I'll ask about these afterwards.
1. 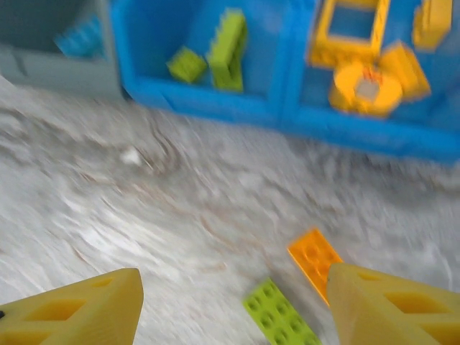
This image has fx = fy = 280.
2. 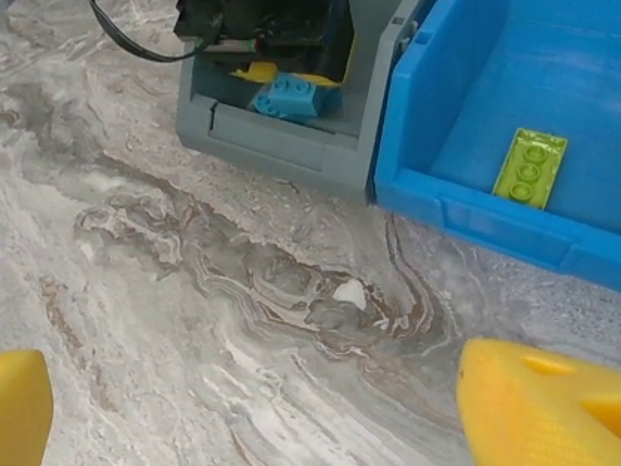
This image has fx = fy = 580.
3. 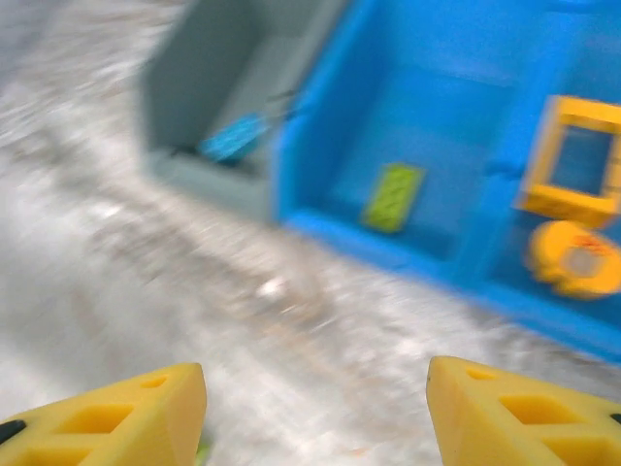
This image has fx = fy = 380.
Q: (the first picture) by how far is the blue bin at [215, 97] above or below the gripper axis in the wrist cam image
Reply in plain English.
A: Estimate: 2.5 centimeters up.
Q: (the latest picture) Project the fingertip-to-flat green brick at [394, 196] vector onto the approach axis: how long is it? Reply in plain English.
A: The flat green brick at [394, 196] is 25.4 centimeters ahead.
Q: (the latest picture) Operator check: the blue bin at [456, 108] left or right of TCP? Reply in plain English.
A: Right for the blue bin at [456, 108].
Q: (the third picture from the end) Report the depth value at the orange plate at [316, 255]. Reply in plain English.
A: I'd say 23.3 centimeters.
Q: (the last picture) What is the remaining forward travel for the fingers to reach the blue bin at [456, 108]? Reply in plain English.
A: Approx. 31.9 centimeters.
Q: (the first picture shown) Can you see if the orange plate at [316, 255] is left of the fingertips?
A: no
